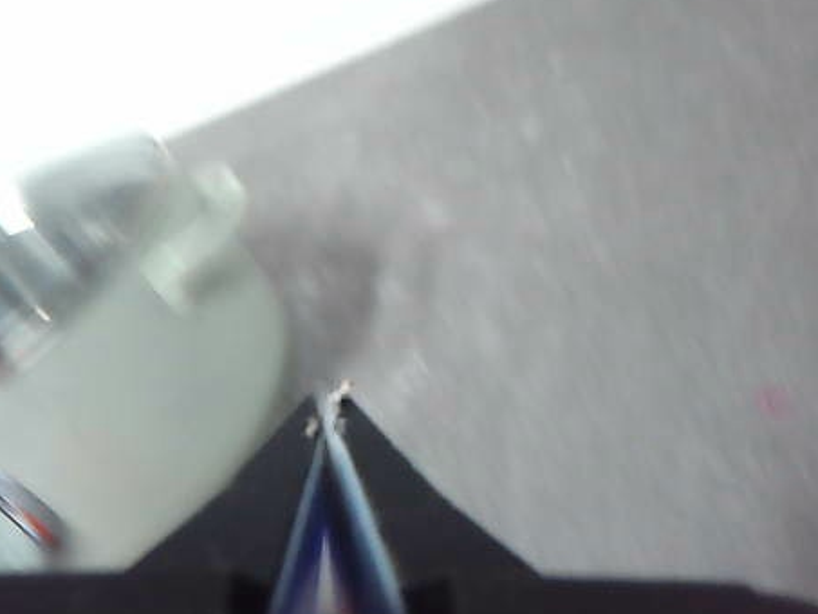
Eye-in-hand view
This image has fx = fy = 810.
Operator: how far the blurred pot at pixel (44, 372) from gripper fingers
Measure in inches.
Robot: 8.4 in
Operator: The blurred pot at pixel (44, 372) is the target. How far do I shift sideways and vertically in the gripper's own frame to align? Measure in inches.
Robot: 4.3 in left and 3.3 in down
